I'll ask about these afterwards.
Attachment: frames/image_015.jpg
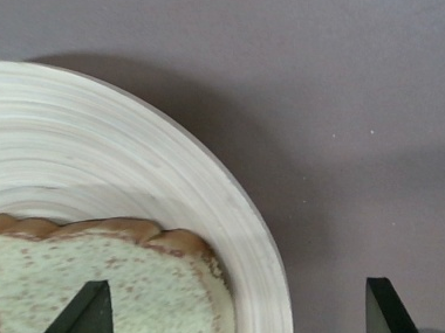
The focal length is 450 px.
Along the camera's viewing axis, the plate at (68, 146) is 247 millimeters out.
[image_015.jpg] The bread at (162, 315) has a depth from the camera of 253 millimeters.
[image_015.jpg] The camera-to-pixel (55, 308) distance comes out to 266 millimeters.
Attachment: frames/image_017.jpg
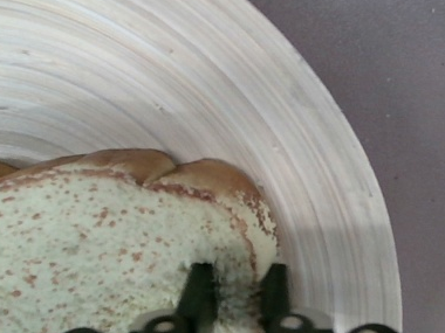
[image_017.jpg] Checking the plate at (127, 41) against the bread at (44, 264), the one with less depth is the plate.
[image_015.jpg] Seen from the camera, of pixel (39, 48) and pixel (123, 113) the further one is pixel (39, 48).
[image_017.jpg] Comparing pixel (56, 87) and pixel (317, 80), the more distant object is pixel (56, 87).
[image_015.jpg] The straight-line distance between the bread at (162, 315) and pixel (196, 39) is 152 millimeters.
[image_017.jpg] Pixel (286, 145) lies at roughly 147 millimeters from the camera.
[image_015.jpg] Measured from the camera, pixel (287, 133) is 259 millimeters away.
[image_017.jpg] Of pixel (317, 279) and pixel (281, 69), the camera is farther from pixel (317, 279).
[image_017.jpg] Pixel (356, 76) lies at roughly 169 millimeters from the camera.
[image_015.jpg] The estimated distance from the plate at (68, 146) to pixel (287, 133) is 119 millimeters.
